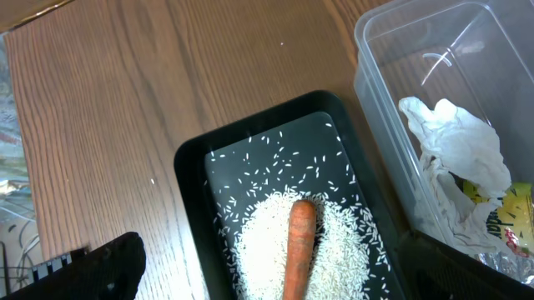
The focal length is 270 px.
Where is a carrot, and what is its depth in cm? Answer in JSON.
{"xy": [303, 220], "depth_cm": 26.6}
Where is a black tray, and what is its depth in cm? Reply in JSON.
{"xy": [209, 172], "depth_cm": 31.8}
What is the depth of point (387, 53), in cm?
28.6
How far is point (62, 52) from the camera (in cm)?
38.7
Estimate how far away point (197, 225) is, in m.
0.280
